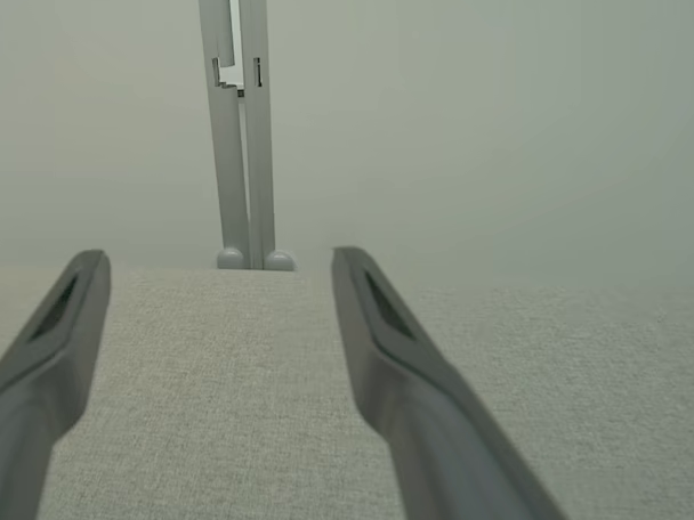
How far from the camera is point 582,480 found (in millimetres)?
295

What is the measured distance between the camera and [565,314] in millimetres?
432

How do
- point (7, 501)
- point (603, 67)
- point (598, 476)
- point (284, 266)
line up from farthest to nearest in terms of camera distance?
point (284, 266), point (603, 67), point (598, 476), point (7, 501)

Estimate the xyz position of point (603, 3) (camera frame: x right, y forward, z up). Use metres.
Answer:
(0.260, 0.642, 0.267)

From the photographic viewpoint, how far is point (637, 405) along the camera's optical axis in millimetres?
346

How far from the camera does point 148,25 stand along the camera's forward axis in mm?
650

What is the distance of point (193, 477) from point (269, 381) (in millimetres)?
79

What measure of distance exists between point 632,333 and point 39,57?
27.57 inches

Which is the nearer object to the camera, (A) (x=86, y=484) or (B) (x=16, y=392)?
(B) (x=16, y=392)

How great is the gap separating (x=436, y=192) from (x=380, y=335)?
2.182 feet

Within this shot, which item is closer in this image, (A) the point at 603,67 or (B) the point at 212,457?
(B) the point at 212,457

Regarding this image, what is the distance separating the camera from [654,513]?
282 millimetres

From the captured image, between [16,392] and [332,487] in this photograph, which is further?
[332,487]

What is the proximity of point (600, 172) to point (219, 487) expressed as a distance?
0.609m

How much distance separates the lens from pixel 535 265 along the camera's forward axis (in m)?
0.781

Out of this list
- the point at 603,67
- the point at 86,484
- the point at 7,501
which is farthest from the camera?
the point at 603,67

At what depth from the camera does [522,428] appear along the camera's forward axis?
1.054 feet

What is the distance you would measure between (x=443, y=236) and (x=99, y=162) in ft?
1.543

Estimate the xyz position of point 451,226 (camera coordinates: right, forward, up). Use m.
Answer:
(0.126, 0.760, 0.043)

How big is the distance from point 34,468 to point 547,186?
28.57 inches

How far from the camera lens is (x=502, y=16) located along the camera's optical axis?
647mm

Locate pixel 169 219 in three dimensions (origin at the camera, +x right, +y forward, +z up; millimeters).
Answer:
(-247, 770, 56)

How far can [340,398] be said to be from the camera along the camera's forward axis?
0.329 metres
